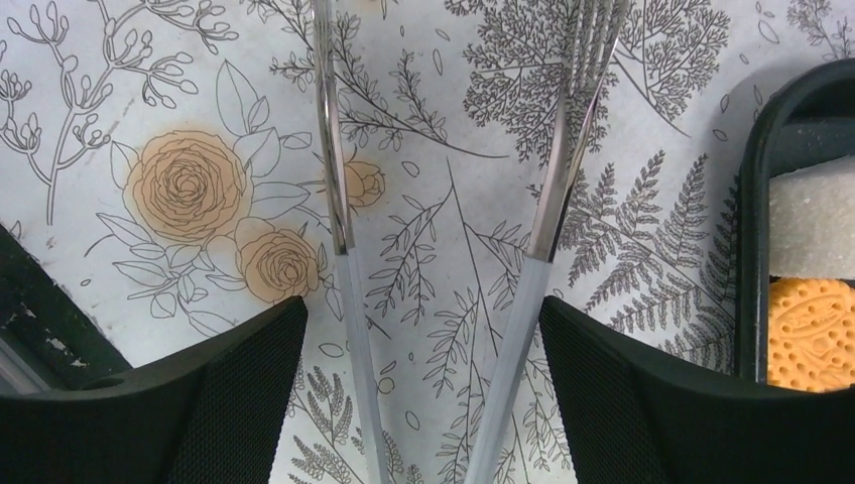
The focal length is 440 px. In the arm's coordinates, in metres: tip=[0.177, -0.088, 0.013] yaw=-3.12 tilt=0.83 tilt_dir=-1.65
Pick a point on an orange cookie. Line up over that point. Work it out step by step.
Orange cookie: pixel (812, 303)
Going straight down, the gripper lands at: (421, 297)
Offset right in the picture: about 0.144 m
Offset up in the picture: about -0.002 m
Picture right, in the arm's axes = (cos(yaw), sin(yaw)) = (cos(-3.12), sin(-3.12)) = (-1.000, -0.022)
Picture up, in the arm's axes = (-sin(yaw), cos(yaw)) = (0.022, -1.000)
Move = offset right * picture right + offset up * picture up = 0.144 * (-1.000, -0.022) + (-0.002) * (0.022, -1.000) = (-0.144, -0.001) m
Goal = tip + move = (0.177, -0.088) + (-0.144, -0.001) = (0.033, -0.089) m
Length of the move = sqrt((-0.144)^2 + (-0.001)^2) = 0.144 m
Lined up to begin with (within 0.02 m)? 0.144 >= 0.02, so no
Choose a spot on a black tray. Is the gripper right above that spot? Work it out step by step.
Black tray: pixel (803, 131)
Going straight down, the gripper lands at: (421, 297)
Offset right in the picture: about 0.149 m
Offset up in the picture: about 0.063 m
Picture right, in the arm's axes = (cos(yaw), sin(yaw)) = (cos(-3.12), sin(-3.12)) = (-1.000, -0.022)
Picture up, in the arm's axes = (-sin(yaw), cos(yaw)) = (0.022, -1.000)
Move = offset right * picture right + offset up * picture up = 0.149 * (-1.000, -0.022) + 0.063 * (0.022, -1.000) = (-0.148, -0.066) m
Goal = tip + move = (0.177, -0.088) + (-0.148, -0.066) = (0.029, -0.154) m
Length of the move = sqrt((-0.148)^2 + (-0.066)^2) = 0.162 m
Lined up (within 0.02 m)? 0.162 >= 0.02, so no
